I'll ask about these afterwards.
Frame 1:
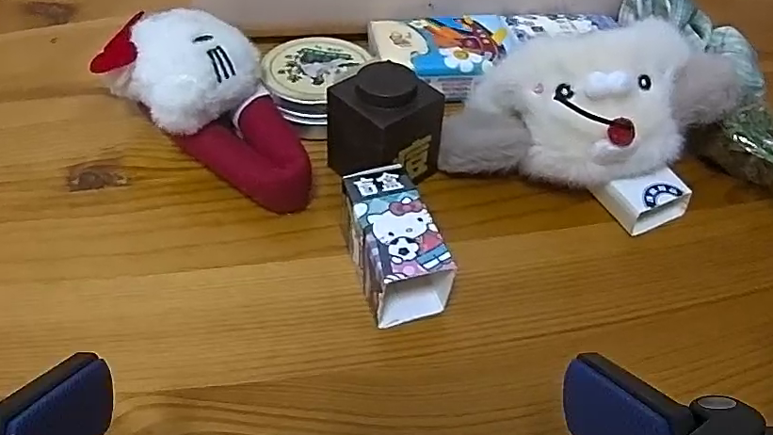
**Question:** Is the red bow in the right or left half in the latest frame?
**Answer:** Left.

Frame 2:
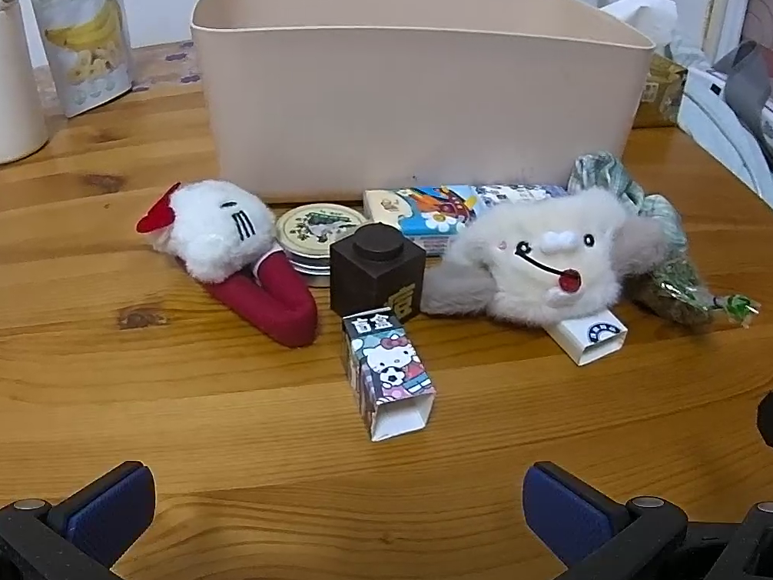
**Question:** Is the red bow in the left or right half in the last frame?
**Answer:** Left.

